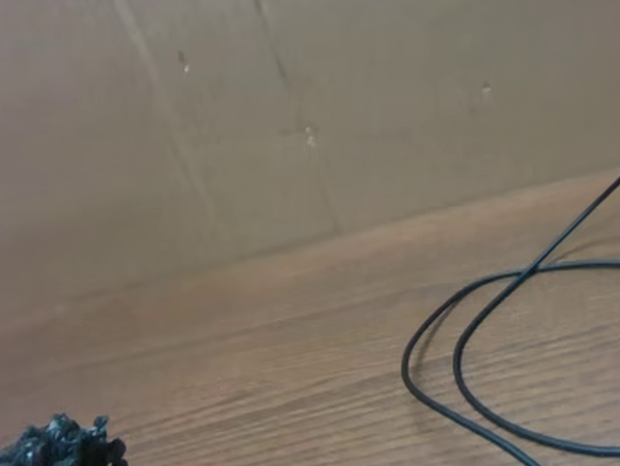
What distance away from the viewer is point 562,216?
0.511 metres

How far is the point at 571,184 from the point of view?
0.559 metres

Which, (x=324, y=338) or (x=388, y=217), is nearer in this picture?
(x=324, y=338)

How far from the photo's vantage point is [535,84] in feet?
1.796

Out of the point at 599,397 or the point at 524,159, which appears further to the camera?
the point at 524,159

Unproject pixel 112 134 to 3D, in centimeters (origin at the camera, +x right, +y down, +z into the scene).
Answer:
(-21.6, -11.0, 67.8)

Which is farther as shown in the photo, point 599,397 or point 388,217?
point 388,217

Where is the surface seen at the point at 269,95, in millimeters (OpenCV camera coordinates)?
(-40, -144, 617)

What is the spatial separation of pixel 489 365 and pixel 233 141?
0.390 m

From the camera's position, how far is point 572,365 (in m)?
0.341

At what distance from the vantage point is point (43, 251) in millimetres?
770

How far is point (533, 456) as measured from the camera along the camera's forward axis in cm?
29.5

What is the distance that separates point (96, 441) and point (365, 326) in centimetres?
38.4

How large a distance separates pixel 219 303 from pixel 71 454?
0.534m

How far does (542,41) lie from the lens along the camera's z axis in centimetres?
53.0

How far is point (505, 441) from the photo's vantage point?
0.288m

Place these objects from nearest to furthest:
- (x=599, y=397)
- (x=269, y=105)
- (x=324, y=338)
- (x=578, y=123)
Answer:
(x=599, y=397) < (x=324, y=338) < (x=578, y=123) < (x=269, y=105)

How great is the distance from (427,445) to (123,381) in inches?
12.40

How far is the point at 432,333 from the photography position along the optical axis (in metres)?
0.429

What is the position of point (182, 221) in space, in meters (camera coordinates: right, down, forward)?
(-0.147, -0.013, 0.706)

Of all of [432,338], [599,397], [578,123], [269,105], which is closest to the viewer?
[599,397]

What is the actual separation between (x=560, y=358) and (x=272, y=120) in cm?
39.5

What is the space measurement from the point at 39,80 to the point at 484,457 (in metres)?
0.605
